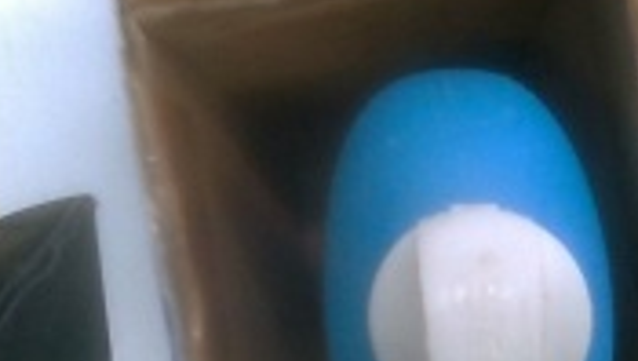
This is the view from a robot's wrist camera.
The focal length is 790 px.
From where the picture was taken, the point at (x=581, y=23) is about 16.9cm away.
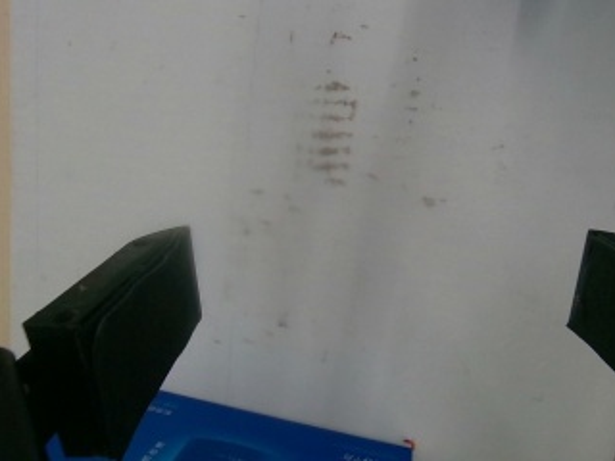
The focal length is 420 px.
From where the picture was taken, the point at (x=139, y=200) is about 34.1cm away.
